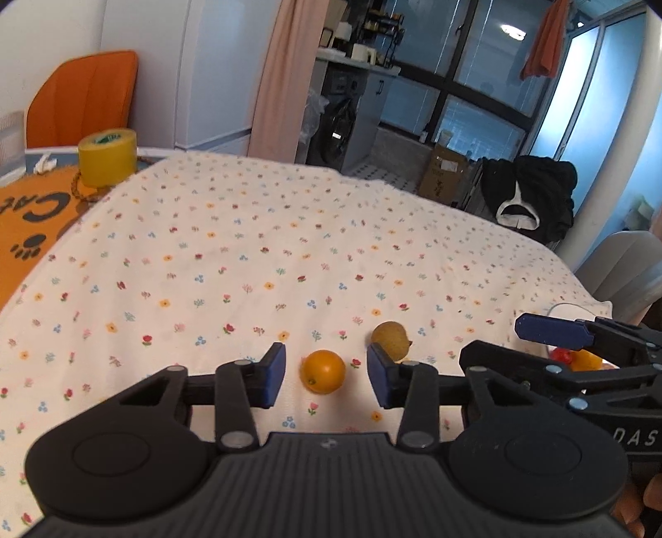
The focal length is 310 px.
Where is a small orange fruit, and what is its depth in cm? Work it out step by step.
Pixel: (322, 368)
Opposite edges: (300, 372), (345, 372)
Size in pixels = 345 - 300 = 45 px
Real size ≈ 2.6 cm
Distance from the camera = focal length × real size / size in pixels = 310 × 2.6 / 45 = 17.9 cm
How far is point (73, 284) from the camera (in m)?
0.17
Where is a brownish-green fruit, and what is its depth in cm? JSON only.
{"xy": [389, 335], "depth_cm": 19.6}
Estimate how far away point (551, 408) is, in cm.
5.9
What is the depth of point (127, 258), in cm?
20.0
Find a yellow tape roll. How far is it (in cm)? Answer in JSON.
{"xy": [106, 154], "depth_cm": 26.7}
